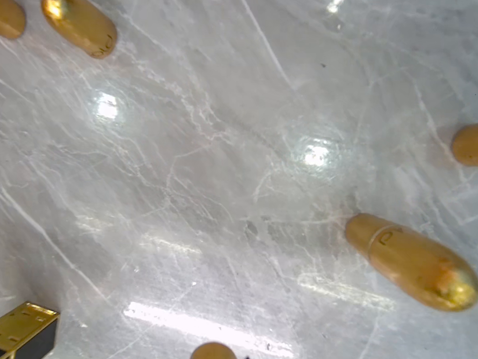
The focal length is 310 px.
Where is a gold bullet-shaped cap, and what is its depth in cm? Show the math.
Position in the image: (73, 16)
Endpoints: (65, 38), (91, 3)
Span in the image = √((91 − 65)² + (38 − 3)²) = 44 px
Physical span ≈ 1.8 cm
Distance from the camera = focal length × physical span ÷ span in the image = 310 × 1.8 ÷ 44 = 12.7 cm
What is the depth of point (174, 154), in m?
0.160
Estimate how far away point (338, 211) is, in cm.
15.4
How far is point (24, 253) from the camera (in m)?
0.179
